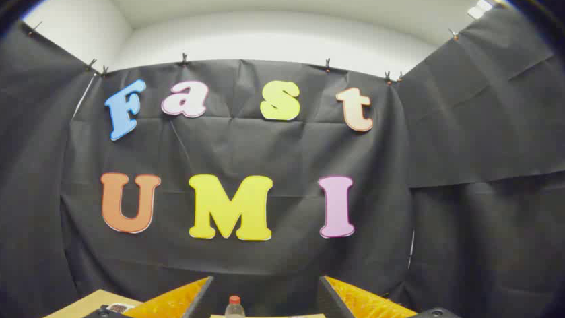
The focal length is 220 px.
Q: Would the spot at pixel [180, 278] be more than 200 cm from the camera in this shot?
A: no
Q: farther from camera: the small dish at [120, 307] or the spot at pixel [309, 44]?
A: The spot at pixel [309, 44] is the farther one.
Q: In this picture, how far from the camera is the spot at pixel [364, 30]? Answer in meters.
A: It's 1.336 m away.
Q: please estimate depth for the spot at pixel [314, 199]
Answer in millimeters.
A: 916 mm, roughly.
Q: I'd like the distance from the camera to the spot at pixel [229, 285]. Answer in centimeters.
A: Roughly 76.2 cm.
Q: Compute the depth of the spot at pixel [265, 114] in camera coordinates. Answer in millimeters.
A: It's roughly 996 mm from the lens.
